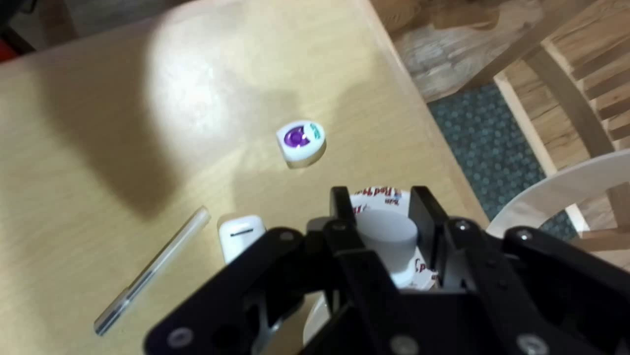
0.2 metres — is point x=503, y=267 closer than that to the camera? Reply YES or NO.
YES.
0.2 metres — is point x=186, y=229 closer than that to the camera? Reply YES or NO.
NO.
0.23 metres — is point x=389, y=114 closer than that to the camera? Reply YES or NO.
NO.
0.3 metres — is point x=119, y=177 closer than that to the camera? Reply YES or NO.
NO.
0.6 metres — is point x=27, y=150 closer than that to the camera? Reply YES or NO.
YES.
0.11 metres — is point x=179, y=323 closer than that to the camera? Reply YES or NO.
YES.
